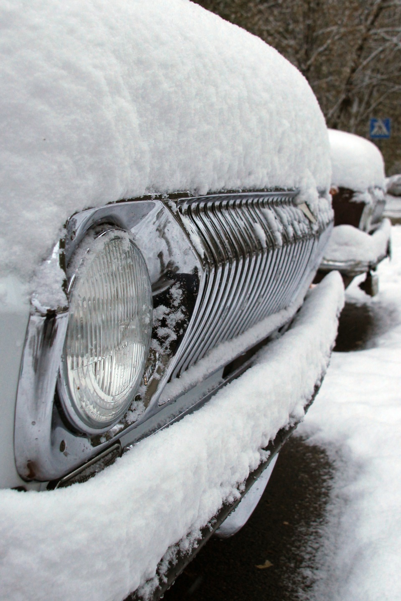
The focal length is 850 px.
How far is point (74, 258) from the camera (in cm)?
72.1
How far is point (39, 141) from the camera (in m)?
0.699
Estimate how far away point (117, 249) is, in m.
0.755
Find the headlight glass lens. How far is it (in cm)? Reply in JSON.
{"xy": [106, 329], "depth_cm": 74.7}
